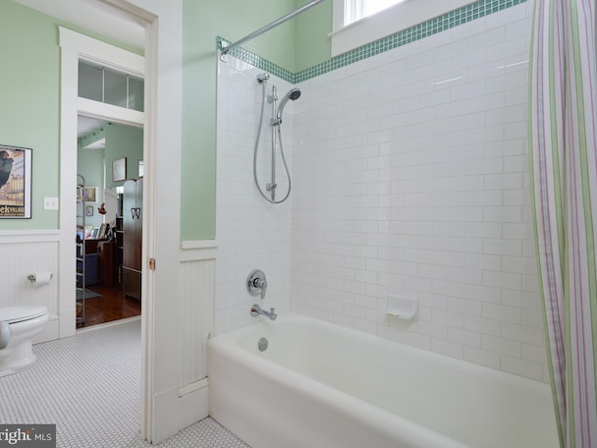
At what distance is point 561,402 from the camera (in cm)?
94

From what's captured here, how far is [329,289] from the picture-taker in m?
2.14

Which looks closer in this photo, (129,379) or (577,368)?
(577,368)

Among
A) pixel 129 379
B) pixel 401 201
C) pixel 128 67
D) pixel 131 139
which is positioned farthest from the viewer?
pixel 131 139

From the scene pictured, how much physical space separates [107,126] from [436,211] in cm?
605

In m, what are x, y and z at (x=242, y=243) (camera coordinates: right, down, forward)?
(-0.36, 0.12, 2.04)

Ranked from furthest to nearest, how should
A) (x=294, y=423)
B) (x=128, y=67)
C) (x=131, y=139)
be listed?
1. (x=131, y=139)
2. (x=128, y=67)
3. (x=294, y=423)

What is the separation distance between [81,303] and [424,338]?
3.70 m

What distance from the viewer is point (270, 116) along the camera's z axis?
2.16m

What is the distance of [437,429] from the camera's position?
1548 mm

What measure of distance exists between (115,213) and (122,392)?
423 centimetres

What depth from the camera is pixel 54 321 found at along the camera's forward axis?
2.87 meters

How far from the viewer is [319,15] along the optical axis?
2208 millimetres

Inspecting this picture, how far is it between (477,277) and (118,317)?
3.57 m

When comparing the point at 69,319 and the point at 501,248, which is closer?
the point at 501,248

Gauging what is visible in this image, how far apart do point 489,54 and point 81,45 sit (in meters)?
3.38

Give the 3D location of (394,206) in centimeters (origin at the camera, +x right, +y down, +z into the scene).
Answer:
(54, -10, 183)

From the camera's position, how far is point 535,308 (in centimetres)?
139

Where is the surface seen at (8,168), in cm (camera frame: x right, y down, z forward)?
(-241, -46, 265)

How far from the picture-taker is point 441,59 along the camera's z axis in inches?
65.0

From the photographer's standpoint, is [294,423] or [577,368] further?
[294,423]

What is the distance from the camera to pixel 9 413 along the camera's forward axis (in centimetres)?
180

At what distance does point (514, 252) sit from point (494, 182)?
33 centimetres
